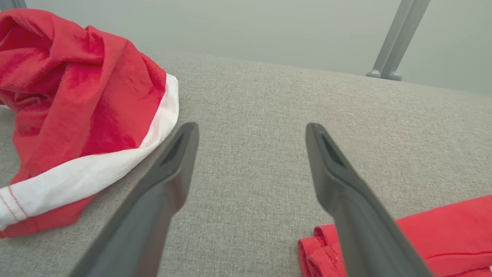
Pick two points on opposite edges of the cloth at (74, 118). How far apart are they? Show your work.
Actual size ≈ 14.0 cm
Edge pixels: (60, 17), (87, 204)
Size in the image = √((87 − 60)² + (204 − 17)²) = 189 px
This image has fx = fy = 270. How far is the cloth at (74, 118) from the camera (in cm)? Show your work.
Distance from the camera = focal length × actual size / size in the image = 270 × 14.0 / 189 = 20.0 cm
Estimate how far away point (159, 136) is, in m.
0.232
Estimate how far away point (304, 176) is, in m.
0.237
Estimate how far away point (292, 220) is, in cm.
20.4
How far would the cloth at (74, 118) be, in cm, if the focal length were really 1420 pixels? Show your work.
Distance from the camera = focal length × actual size / size in the image = 1420 × 14.0 / 189 = 105.2 cm
